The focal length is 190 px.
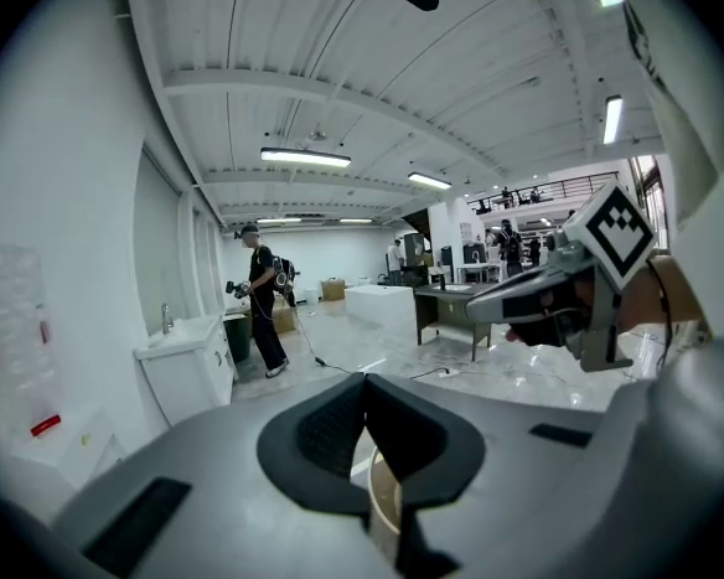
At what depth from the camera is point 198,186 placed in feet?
7.338

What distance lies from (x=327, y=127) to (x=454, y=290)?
256.5cm

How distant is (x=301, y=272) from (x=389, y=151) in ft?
13.929

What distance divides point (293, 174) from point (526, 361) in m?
4.086

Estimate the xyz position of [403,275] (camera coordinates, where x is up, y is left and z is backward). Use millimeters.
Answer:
(435, -1331, -5898)

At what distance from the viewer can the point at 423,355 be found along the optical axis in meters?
2.182

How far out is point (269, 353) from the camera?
1.987m

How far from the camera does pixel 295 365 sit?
2256mm

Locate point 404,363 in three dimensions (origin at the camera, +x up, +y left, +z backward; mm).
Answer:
(-863, -490, -2060)

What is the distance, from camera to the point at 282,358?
2.134 metres

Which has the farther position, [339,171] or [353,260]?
[353,260]

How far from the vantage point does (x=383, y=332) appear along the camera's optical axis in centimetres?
309.1

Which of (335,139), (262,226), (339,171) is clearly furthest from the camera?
(262,226)

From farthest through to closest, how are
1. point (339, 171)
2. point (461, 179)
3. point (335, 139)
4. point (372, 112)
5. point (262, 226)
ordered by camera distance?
point (262, 226) > point (461, 179) > point (339, 171) > point (335, 139) > point (372, 112)

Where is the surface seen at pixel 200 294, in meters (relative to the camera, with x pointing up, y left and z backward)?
(-0.102, 2.598, -2.474)

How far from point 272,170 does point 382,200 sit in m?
3.360

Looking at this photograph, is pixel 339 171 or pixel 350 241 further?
pixel 350 241

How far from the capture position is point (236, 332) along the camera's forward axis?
2.270 metres

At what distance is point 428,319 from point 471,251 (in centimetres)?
336.9

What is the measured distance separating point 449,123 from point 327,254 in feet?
15.206

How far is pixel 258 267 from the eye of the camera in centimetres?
190.3

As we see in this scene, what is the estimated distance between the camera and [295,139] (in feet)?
6.771

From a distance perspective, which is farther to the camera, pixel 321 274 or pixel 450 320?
pixel 321 274
